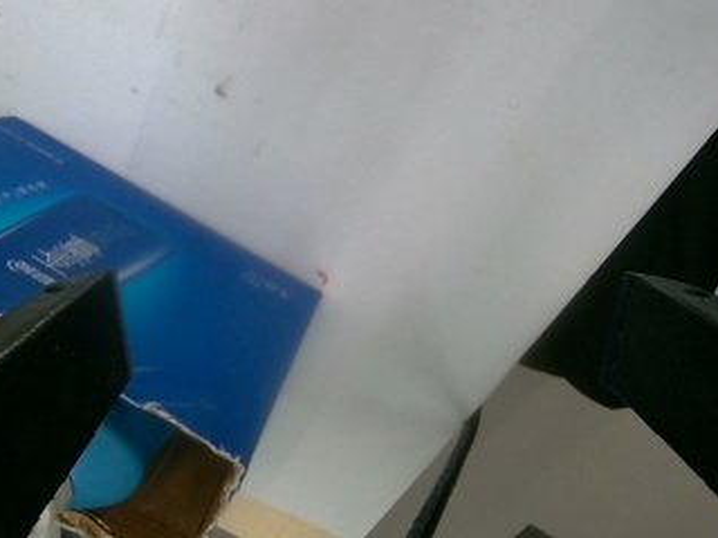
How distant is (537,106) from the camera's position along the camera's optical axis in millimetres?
281

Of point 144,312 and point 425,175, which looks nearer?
point 144,312

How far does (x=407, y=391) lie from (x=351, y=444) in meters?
0.07

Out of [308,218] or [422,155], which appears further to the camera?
[308,218]

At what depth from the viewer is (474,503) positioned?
117.9 centimetres

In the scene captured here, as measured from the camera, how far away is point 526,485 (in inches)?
44.99

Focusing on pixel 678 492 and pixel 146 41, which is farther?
pixel 678 492

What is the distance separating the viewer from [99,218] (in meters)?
0.27

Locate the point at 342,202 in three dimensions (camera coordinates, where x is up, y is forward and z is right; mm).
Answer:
(42, 313, -11)

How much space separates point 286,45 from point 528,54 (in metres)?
0.14

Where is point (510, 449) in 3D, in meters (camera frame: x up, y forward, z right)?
(-0.401, 1.111, 0.334)

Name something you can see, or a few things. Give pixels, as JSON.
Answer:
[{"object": "blue box", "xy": [120, 270]}]

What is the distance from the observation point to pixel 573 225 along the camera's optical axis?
304mm

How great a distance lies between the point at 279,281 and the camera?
0.32 metres

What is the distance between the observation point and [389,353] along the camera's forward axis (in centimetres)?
35.1

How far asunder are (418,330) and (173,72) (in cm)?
23.1

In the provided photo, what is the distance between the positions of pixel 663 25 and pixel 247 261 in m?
0.26

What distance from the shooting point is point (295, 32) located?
27.7 cm
